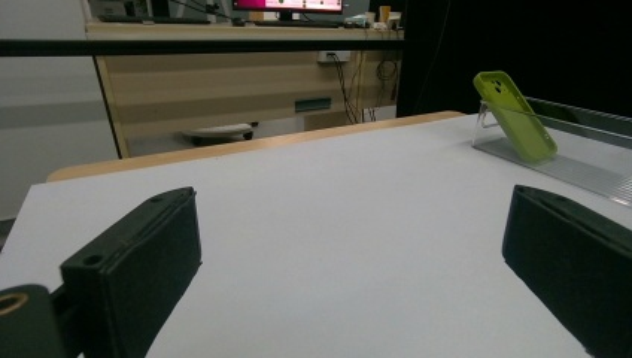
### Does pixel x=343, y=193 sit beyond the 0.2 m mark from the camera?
Yes.

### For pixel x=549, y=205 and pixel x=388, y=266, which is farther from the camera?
Pixel x=388, y=266 lies farther out.

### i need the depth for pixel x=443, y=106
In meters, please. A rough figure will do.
It's about 1.41 m away.

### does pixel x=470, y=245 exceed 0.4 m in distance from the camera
No.

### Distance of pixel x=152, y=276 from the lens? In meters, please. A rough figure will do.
I'd say 0.07 m.

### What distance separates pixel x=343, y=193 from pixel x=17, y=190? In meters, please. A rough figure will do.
About 1.38 m, straight-line.

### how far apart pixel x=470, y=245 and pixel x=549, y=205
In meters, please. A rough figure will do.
Roughly 0.22 m in a straight line.

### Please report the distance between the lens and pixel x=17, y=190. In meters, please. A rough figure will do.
Looks like 1.17 m.

